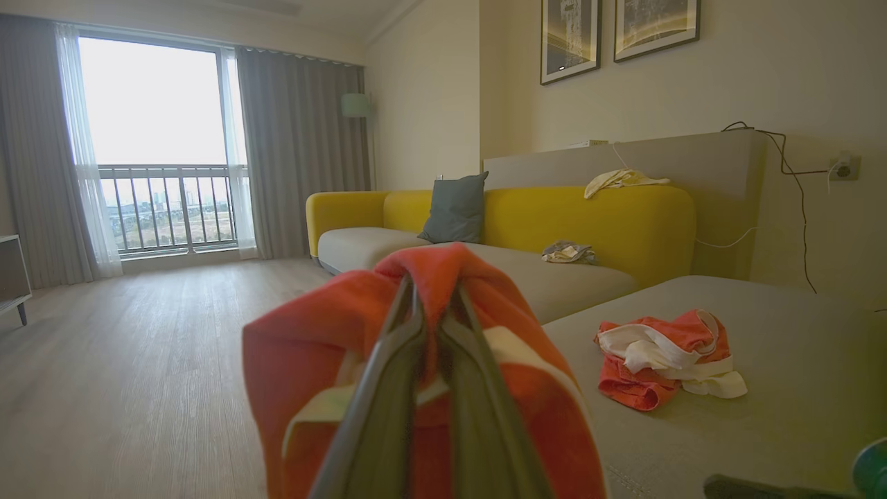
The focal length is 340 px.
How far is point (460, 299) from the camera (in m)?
0.096
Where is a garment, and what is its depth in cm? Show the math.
Position in the image: (663, 355)
Endpoints: (602, 369), (729, 352)
Apparent size = sqrt((729 - 602)^2 + (369 - 352)^2) = 128 px
Real size: about 18.1 cm
Distance = focal length * real size / apparent size = 340 * 18.1 / 128 = 48.1 cm
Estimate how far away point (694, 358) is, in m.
0.444
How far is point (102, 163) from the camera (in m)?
2.626
